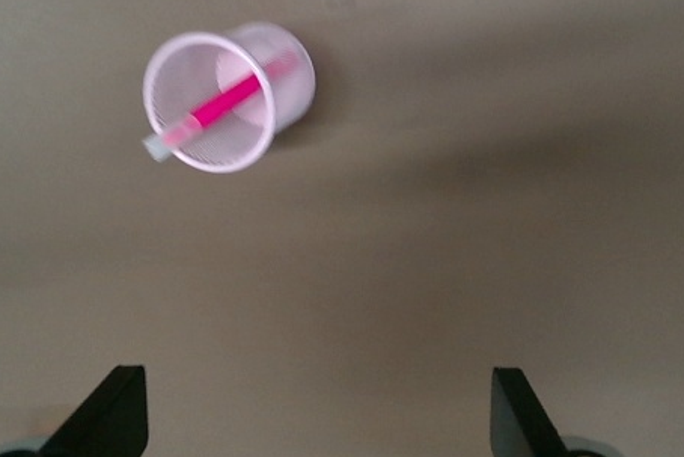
In this image, the pink cup at pixel x=287, y=85 sits on the gripper's left.
In the pointing direction, the distance still to close between the jaws and the pink cup at pixel x=287, y=85 is twenty-four centimetres.
To bring the jaws onto the pink cup at pixel x=287, y=85 vertically in the wrist view, the gripper should travel nine centimetres up.
